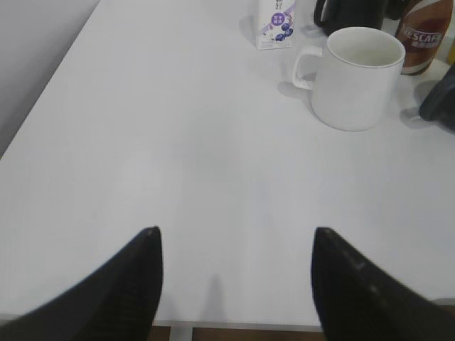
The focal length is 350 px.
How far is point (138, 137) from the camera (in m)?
0.409
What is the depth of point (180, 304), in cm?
28.2
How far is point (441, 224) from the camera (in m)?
0.325
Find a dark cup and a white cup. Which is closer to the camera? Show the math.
Dark cup: at (342, 13), depth ~ 51.4 cm
White cup: at (356, 56), depth ~ 41.7 cm
Comparison: 41.7 < 51.4
Closer: white cup
